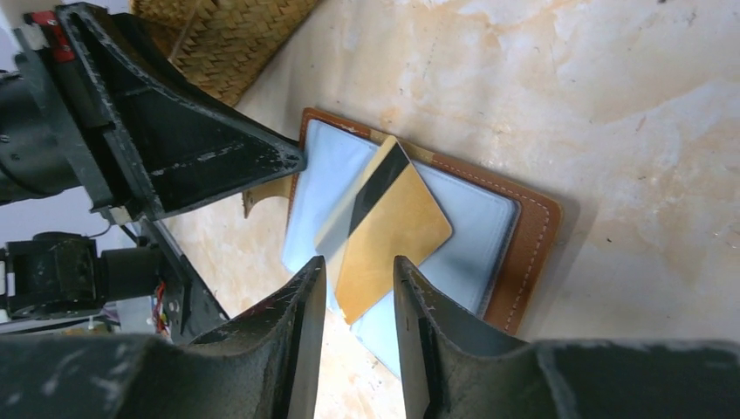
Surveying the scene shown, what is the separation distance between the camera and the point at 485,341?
0.234 ft

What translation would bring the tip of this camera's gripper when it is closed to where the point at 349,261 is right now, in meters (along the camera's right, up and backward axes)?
(-0.007, -0.005, -0.046)

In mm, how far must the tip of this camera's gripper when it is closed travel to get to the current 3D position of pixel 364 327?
56

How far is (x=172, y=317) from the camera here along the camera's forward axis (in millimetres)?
446

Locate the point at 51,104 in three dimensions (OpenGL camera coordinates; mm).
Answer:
(-138, 47, -161)

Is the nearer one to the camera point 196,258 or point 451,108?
point 451,108

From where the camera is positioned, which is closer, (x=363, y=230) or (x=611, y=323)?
(x=611, y=323)

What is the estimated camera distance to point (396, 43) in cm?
17.9

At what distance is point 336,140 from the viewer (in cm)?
20.1

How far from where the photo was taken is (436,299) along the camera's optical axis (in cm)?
9.9

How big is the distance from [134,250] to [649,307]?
0.50 m

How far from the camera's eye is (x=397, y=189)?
0.552 ft

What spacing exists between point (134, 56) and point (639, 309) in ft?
0.73

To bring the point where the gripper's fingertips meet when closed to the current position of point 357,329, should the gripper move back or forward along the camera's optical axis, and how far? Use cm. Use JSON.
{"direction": "forward", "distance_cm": 4.6}

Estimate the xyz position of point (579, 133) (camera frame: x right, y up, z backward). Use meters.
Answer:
(0.068, 0.025, -0.122)

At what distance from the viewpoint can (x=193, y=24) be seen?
0.21 meters

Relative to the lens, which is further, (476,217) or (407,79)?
(407,79)

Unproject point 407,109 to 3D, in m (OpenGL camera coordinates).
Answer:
(0.017, 0.048, -0.176)

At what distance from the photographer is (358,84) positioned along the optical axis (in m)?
0.20

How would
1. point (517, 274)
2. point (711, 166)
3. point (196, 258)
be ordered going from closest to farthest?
point (711, 166), point (517, 274), point (196, 258)

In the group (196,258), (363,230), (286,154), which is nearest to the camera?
(363,230)

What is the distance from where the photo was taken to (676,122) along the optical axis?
0.10 metres

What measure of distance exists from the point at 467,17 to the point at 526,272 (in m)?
0.10

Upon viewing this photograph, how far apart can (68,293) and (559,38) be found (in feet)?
1.54

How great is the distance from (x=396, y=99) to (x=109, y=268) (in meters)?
0.41

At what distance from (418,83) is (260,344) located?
0.14 meters

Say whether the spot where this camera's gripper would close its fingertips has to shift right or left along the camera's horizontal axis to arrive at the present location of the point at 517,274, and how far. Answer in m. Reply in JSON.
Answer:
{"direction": "right", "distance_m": 0.055}
